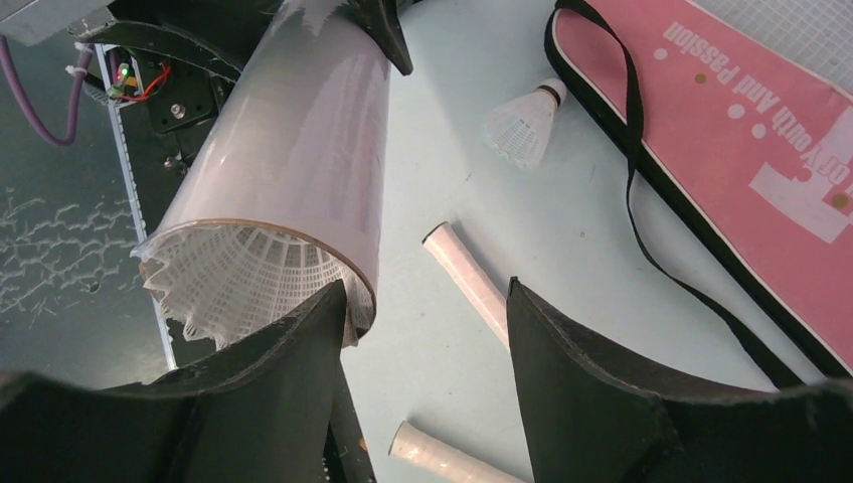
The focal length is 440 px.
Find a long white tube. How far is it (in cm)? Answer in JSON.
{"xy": [415, 447], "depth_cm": 36.5}
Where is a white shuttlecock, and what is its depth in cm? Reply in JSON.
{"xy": [519, 123], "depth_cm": 36.7}
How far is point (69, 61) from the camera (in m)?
0.476
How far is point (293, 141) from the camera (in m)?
0.132
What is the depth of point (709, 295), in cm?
37.0
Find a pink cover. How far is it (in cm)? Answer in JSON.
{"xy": [750, 121], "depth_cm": 34.9}
